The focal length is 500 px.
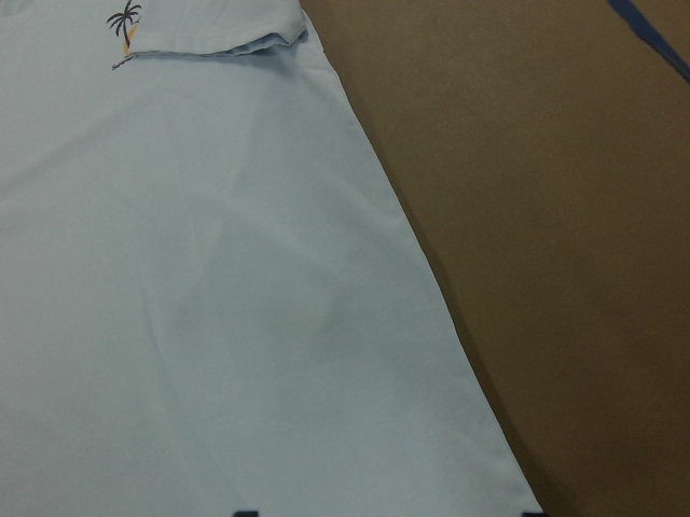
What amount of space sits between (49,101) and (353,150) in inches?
12.40

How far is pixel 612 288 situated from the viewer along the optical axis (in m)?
0.259

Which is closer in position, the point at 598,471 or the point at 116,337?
the point at 598,471

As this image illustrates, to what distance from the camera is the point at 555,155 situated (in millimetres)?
288

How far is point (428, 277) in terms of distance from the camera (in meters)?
0.294

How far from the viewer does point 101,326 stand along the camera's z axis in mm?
368

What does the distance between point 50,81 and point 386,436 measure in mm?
445

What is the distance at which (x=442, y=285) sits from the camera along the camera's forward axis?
0.952ft

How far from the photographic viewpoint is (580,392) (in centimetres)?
25.2

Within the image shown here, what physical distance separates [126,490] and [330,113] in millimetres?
286

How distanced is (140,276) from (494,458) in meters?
0.269

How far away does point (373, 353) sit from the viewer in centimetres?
29.3

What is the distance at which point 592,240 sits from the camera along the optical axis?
26.9 centimetres

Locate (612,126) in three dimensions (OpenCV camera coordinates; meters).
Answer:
(0.150, -0.074, 0.281)

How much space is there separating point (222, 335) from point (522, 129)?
229 millimetres

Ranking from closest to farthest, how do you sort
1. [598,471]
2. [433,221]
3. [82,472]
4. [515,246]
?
[598,471]
[515,246]
[433,221]
[82,472]

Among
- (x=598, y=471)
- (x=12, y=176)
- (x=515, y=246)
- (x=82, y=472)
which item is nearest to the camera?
(x=598, y=471)

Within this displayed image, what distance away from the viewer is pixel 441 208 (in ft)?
0.995

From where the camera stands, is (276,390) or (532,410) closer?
(532,410)

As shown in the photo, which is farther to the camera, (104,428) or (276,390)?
(104,428)

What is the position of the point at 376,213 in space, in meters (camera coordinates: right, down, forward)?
(0.019, -0.027, 0.316)

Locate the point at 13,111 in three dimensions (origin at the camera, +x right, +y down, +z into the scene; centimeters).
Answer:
(-31.9, -14.0, 47.6)

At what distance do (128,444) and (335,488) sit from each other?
149 mm
